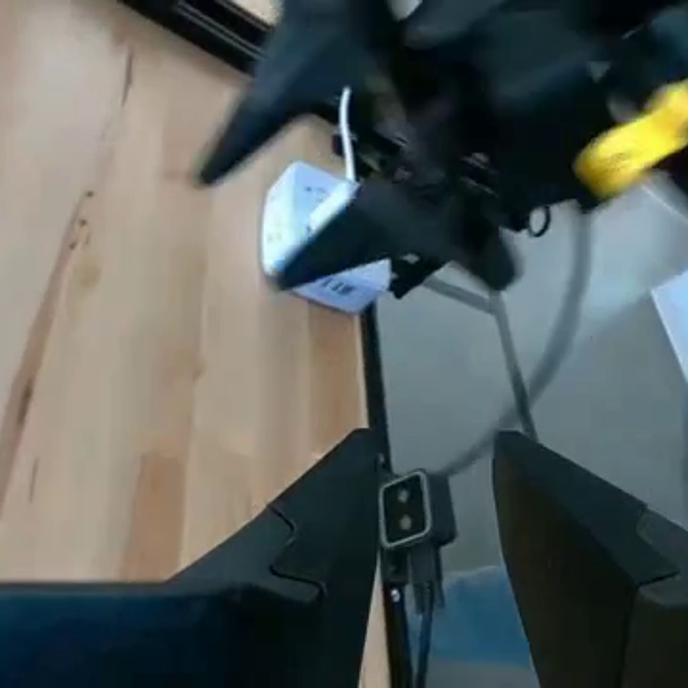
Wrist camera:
> What two moves in the plane normal to the approach direction would put the TCP in line with the white charger hub in centimetres? Digits only. Count right and up as positive.
(-6.9, 0.2)
> How much approach distance remains between the fingertips and the white charger hub in centimetres? Digits only.
42.0
